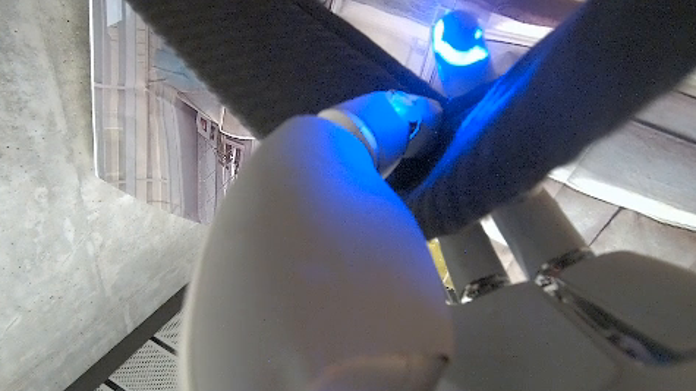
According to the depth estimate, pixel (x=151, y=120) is 87.7 centimeters from the camera.
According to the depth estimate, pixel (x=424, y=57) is 56.9 centimeters from the camera.
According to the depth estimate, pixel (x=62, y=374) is 104.5 centimeters from the camera.
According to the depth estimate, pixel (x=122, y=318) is 122.1 centimeters from the camera.
